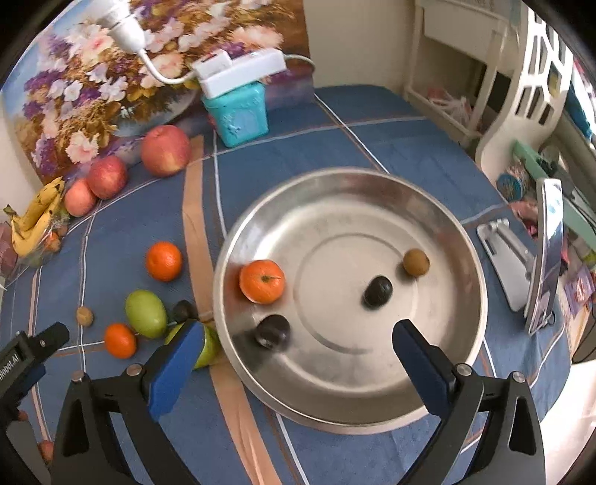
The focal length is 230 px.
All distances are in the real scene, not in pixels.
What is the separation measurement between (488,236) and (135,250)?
43.4 cm

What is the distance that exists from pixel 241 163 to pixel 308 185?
0.375ft

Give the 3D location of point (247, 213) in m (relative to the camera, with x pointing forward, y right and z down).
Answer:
(0.202, -0.045, -0.038)

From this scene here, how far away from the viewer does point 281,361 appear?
6.72 inches

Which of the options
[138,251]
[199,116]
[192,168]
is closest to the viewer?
[138,251]

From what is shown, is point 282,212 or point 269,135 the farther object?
point 269,135

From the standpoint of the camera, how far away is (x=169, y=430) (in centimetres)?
14.2

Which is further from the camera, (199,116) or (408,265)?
(199,116)

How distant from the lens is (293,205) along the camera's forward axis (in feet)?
0.733

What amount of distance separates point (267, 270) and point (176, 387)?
0.392ft

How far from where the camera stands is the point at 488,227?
20.1 centimetres

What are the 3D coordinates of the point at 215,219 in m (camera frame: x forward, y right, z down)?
(0.234, -0.088, -0.039)

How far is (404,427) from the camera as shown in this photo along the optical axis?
13.6 cm

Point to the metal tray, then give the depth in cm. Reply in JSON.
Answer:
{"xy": [439, 209], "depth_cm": 19.2}

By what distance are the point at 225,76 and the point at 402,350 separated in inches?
12.92

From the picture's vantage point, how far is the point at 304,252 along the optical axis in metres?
0.217

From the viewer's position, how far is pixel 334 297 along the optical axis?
197mm

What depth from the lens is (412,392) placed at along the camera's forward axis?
0.139 metres
